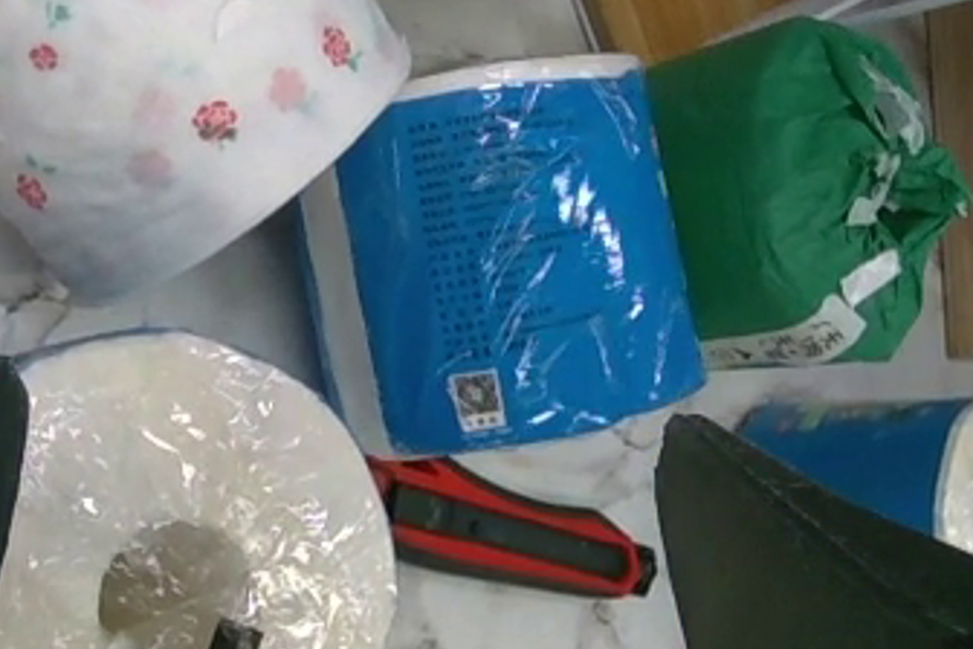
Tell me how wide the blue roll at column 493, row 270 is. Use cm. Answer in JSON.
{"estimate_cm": 10.4}
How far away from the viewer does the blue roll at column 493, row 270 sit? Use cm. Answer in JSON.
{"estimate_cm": 30.3}
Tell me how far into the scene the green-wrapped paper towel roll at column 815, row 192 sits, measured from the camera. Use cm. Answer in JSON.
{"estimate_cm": 34.6}
